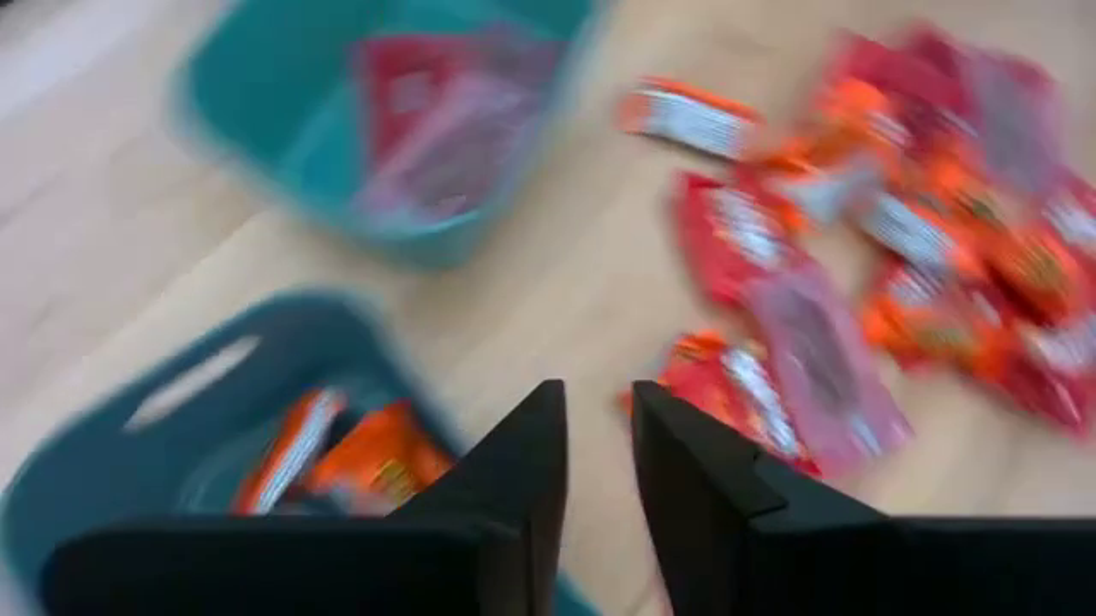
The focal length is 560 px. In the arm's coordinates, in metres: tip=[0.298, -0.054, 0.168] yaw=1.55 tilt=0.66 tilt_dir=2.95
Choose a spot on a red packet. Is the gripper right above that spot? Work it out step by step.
Red packet: pixel (812, 365)
Where the gripper would land: (530, 455)
Error right in the picture ≈ 0.153 m
Error up in the picture ≈ 0.047 m
Picture right, in the arm's axes = (cos(yaw), sin(yaw)) = (cos(1.55), sin(1.55)) = (0.021, 1.000)
Picture up, in the arm's axes = (-sin(yaw), cos(yaw)) = (-1.000, 0.021)
Move = error right × picture right + error up × picture up = 0.153 × (0.021, 1.000) + 0.047 × (-1.000, 0.021) = (-0.044, 0.154) m
Goal = tip + move = (0.298, -0.054) + (-0.044, 0.154) = (0.254, 0.100) m
Length of the move = √((-0.044)² + 0.154²) = 0.160 m
Lined up (within 0.02 m)? 0.160 ≥ 0.02, so no
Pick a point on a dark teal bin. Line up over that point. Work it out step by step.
Dark teal bin: pixel (268, 86)
Where the gripper would land: (530, 455)
Error right in the picture ≈ -0.139 m
Error up in the picture ≈ 0.181 m
Picture right, in the arm's axes = (cos(yaw), sin(yaw)) = (cos(1.55), sin(1.55)) = (0.021, 1.000)
Picture up, in the arm's axes = (-sin(yaw), cos(yaw)) = (-1.000, 0.021)
Move = error right × picture right + error up × picture up = -0.139 × (0.021, 1.000) + 0.181 × (-1.000, 0.021) = (-0.184, -0.135) m
Goal = tip + move = (0.298, -0.054) + (-0.184, -0.135) = (0.114, -0.189) m
Length of the move = √((-0.184)² + (-0.135)²) = 0.228 m
Lined up already (within 0.02 m)? 0.228 ≥ 0.02, so no
